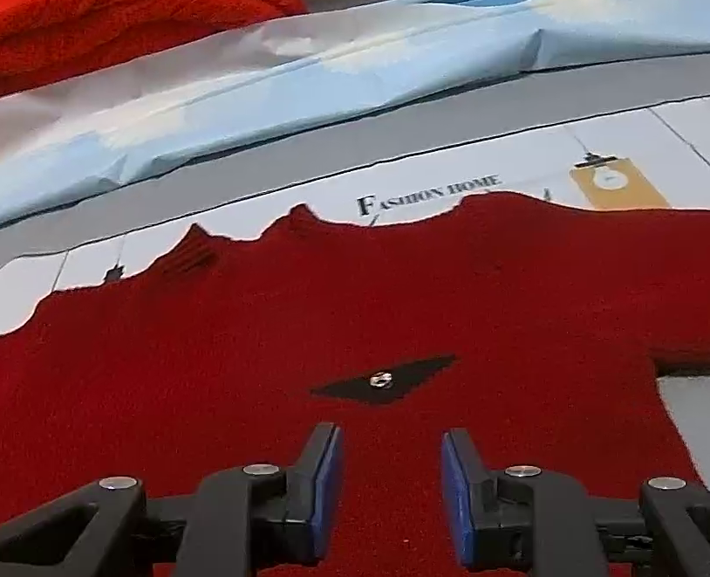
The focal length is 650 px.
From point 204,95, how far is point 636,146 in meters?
0.526

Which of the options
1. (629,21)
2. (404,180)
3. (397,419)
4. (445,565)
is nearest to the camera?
(445,565)

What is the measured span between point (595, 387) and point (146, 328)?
12.52 inches

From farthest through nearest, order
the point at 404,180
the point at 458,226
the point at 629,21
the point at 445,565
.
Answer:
the point at 629,21 > the point at 404,180 > the point at 458,226 > the point at 445,565

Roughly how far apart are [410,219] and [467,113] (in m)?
0.188

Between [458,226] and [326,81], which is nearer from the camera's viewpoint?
[458,226]

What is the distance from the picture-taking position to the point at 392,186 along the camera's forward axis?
0.587 m

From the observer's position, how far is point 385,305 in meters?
0.435

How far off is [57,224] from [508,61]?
0.542m

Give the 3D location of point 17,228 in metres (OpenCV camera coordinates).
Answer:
(-0.400, -0.071, 0.702)

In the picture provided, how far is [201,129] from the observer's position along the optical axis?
0.739 m

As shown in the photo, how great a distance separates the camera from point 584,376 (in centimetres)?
35.2

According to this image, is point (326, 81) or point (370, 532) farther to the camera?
point (326, 81)

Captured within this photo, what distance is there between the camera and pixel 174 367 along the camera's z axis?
0.436 m

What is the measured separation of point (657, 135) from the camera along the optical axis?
56.4 centimetres

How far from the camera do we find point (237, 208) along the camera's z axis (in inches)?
24.41

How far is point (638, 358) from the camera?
35.2cm

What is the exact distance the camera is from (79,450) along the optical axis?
396mm

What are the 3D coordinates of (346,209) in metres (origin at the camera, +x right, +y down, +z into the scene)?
(-0.008, -0.070, 0.576)

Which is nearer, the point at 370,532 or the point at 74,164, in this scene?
the point at 370,532

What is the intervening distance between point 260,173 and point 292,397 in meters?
0.331

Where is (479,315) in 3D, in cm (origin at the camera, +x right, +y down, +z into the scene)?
(7.8, 1.7, 40.8)

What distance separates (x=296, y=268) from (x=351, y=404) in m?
0.144
